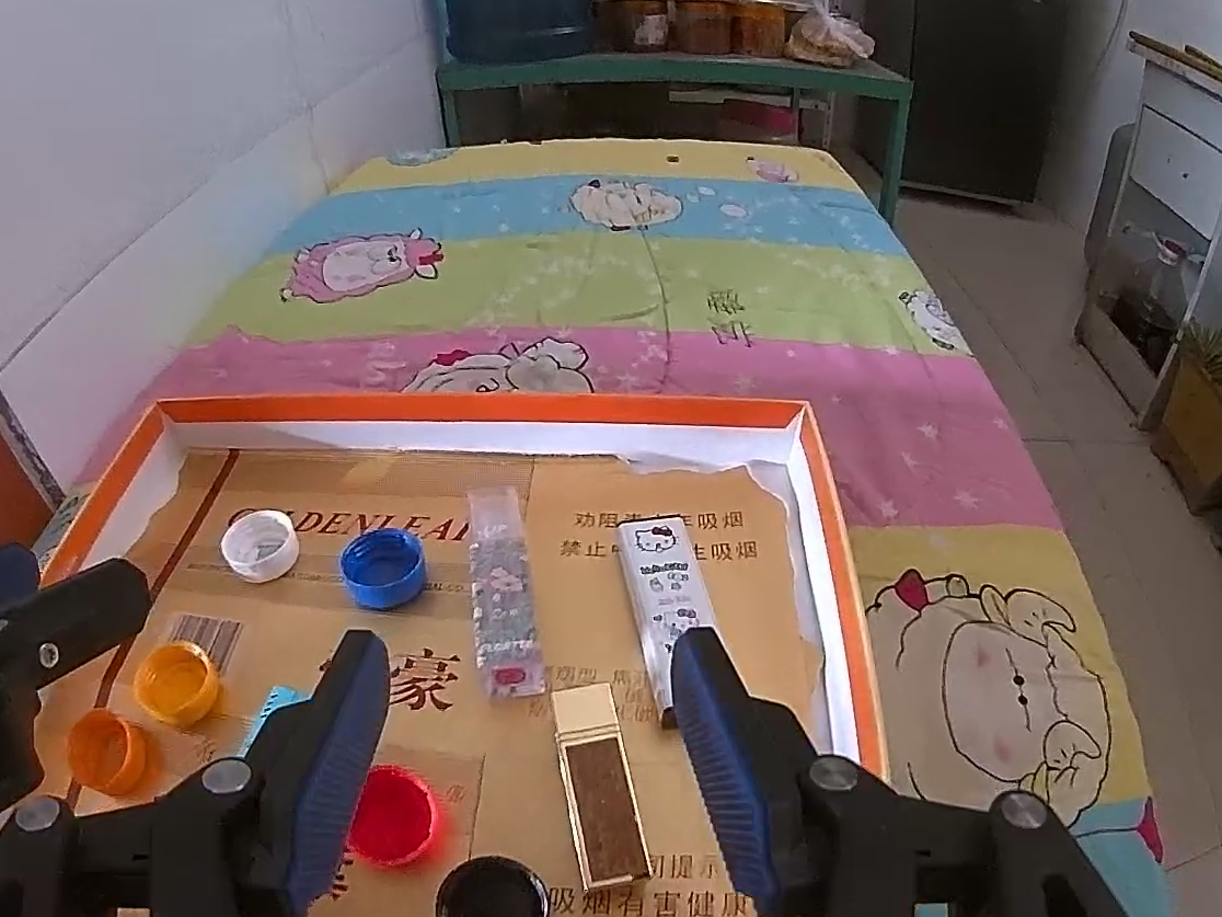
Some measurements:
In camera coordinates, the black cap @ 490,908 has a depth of 0.152 metres.
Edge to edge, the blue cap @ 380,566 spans 0.031 metres.
